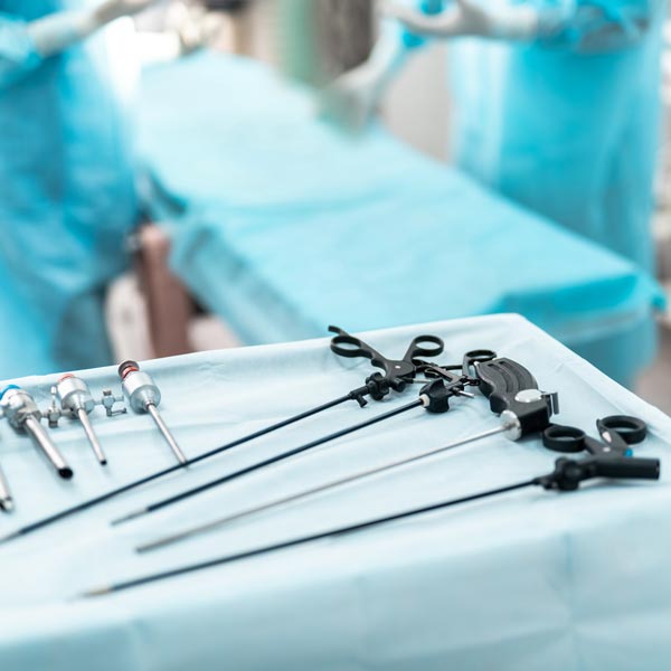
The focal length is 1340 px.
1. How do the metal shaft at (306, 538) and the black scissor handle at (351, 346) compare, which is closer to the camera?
The metal shaft, it seems.
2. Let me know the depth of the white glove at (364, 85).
The camera is 7.8 ft from the white glove at (364, 85).
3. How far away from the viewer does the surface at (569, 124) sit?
It's 7.1 ft away.
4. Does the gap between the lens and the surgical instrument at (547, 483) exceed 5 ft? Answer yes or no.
No
